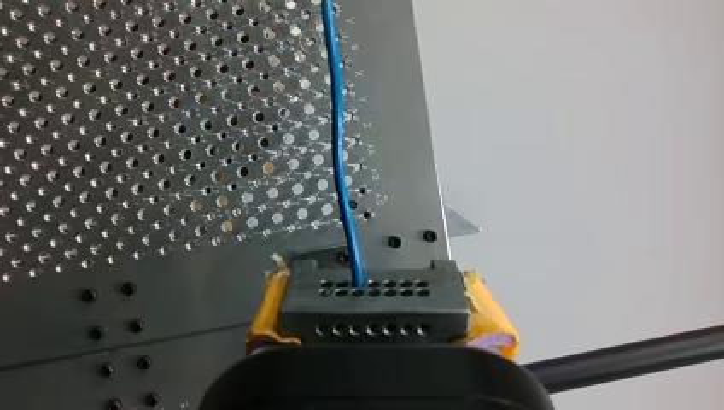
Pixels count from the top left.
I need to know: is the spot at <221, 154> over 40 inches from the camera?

no

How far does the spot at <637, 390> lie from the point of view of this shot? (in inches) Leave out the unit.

18.5

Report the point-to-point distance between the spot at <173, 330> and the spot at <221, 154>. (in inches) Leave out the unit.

5.7

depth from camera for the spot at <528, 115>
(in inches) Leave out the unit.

17.3

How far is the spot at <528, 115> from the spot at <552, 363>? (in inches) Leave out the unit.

8.9

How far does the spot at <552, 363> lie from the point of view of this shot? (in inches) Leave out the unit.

18.6

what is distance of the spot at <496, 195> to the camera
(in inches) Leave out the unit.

17.5

